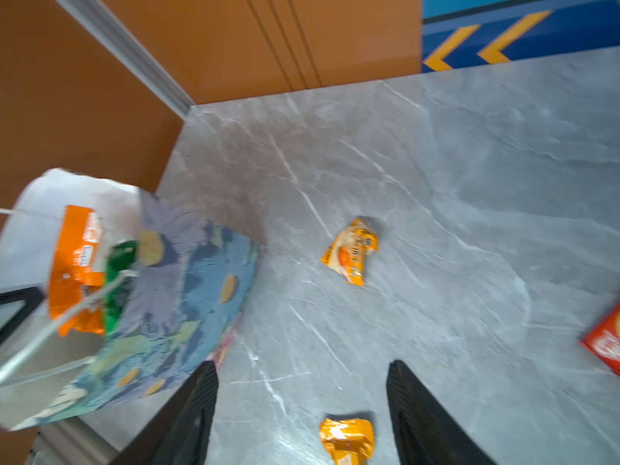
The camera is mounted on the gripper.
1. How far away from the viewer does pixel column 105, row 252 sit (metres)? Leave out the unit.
0.273
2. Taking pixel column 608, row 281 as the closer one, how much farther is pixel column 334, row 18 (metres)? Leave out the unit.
0.153
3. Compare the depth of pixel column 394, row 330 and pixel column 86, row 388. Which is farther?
pixel column 394, row 330
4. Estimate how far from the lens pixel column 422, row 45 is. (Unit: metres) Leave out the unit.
0.456
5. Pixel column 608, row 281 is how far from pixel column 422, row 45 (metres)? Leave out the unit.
0.409
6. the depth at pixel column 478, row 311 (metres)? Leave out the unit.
0.328
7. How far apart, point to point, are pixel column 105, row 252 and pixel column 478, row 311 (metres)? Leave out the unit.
0.435
